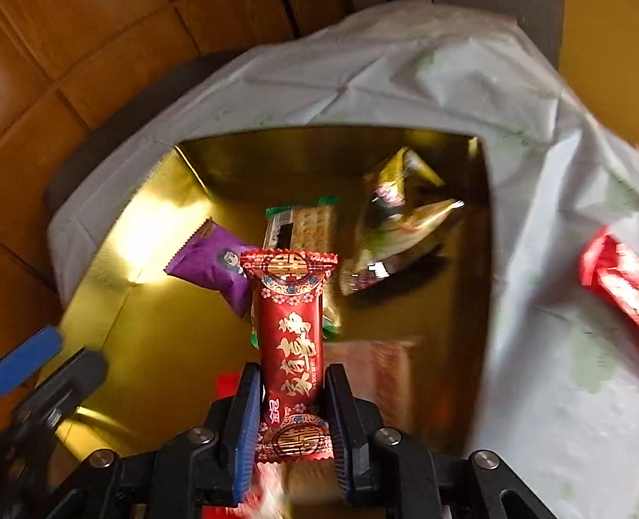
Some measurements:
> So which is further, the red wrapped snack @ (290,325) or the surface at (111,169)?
The surface at (111,169).
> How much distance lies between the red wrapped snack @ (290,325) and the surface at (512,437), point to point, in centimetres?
About 14 centimetres.
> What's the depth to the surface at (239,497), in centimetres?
About 6 centimetres.
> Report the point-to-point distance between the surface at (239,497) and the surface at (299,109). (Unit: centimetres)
About 38 centimetres.
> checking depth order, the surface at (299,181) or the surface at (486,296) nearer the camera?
The surface at (486,296).
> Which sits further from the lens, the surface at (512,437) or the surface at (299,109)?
The surface at (299,109).
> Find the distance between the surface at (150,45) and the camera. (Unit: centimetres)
About 66 centimetres.
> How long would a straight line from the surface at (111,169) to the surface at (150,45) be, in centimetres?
About 52 centimetres.
